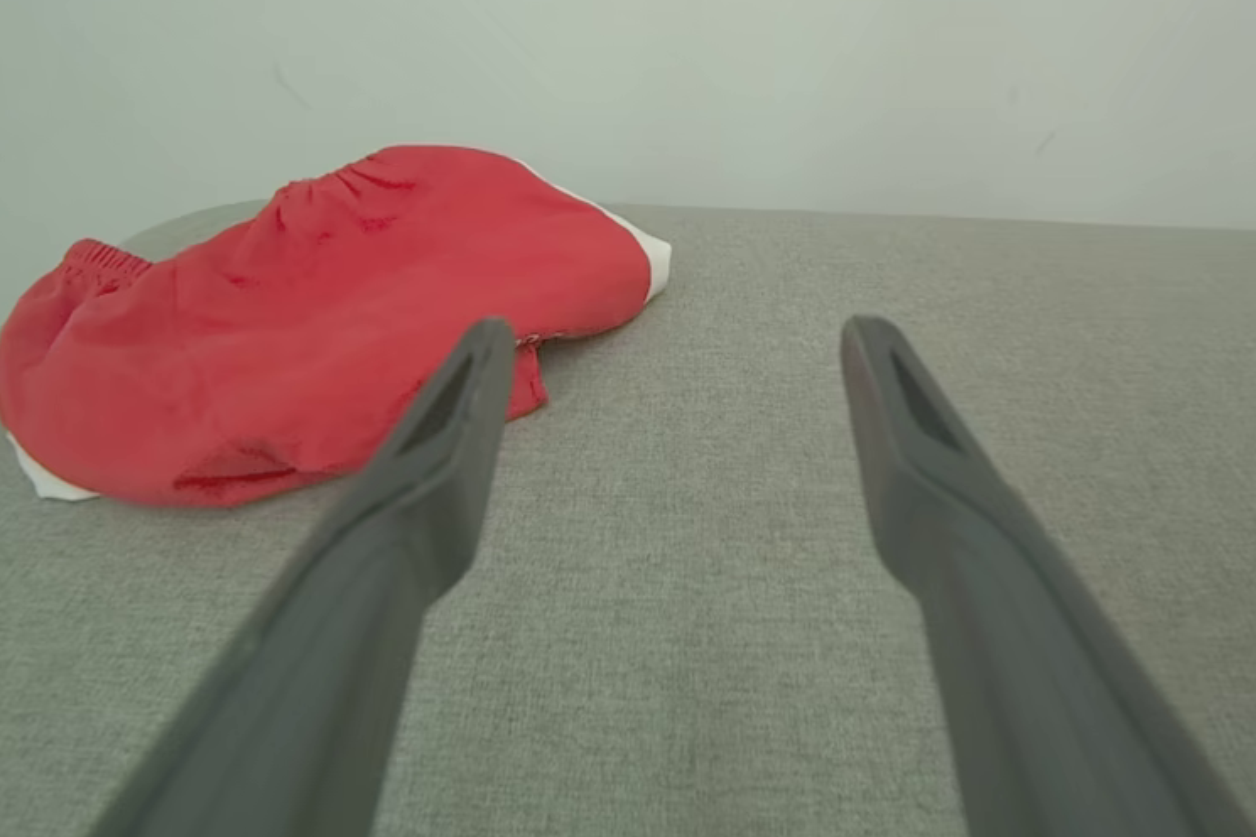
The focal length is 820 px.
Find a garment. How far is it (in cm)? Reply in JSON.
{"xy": [213, 372], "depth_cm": 27.0}
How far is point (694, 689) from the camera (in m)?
0.211
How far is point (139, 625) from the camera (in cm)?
22.3
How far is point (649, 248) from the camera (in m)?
0.363
